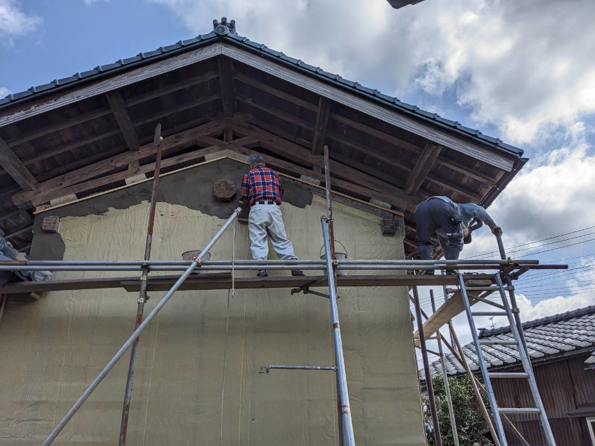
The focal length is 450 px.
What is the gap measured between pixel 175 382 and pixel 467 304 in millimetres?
3325

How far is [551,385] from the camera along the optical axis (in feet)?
31.0

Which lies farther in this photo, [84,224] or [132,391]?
[84,224]

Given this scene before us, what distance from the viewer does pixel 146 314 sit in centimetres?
550

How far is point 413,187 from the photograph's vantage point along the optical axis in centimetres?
623

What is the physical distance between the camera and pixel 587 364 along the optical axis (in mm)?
7988

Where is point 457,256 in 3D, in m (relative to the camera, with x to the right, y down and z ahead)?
(1.97, 0.42, 5.57)

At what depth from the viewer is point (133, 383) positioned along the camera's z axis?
16.7 ft

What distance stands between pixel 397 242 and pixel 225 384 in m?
2.84

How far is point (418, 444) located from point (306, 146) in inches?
161

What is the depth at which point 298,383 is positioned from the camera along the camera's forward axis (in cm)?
514

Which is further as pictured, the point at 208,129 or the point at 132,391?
the point at 208,129

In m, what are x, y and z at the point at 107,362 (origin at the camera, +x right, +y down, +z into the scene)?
(-2.18, 1.60, 5.17)

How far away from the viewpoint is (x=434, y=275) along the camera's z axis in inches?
201

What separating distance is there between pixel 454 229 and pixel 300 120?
2532 mm

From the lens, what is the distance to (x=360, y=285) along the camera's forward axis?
505cm

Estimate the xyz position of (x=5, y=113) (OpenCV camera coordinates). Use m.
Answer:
(-3.32, -1.24, 5.13)

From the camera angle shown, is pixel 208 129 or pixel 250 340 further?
pixel 208 129

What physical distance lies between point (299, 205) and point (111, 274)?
262cm

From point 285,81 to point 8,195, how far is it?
3972 millimetres

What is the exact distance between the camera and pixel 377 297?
5.64 m
